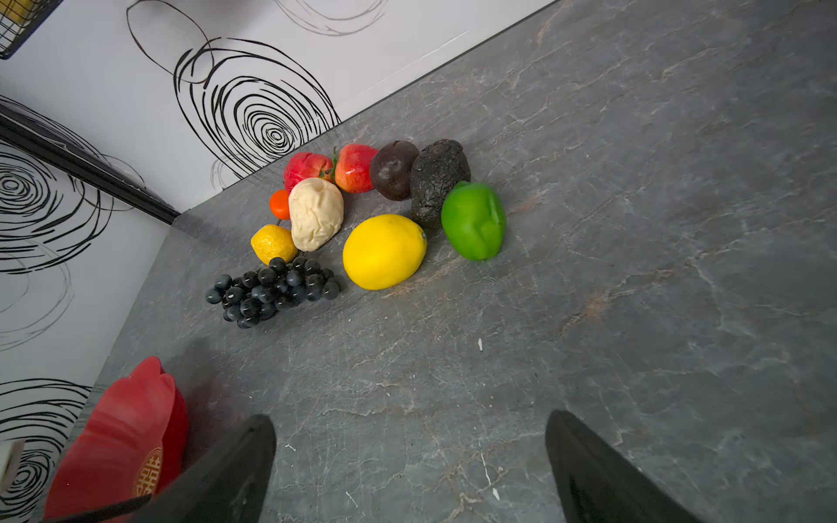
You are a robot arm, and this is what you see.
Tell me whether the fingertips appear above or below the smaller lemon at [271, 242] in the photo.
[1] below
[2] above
1
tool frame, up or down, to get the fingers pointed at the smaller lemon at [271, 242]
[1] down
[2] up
1
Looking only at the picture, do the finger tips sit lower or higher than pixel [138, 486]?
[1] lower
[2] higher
2
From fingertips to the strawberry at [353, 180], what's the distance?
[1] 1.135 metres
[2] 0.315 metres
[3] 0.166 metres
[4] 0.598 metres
2
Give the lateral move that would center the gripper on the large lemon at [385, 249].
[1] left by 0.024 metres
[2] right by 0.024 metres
1
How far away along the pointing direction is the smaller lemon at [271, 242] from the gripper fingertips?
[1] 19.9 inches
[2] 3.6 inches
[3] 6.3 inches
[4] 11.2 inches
4
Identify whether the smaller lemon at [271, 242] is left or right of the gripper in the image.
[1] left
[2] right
1
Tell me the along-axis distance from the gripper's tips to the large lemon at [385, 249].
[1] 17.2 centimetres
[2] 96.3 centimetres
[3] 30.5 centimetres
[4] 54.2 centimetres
1
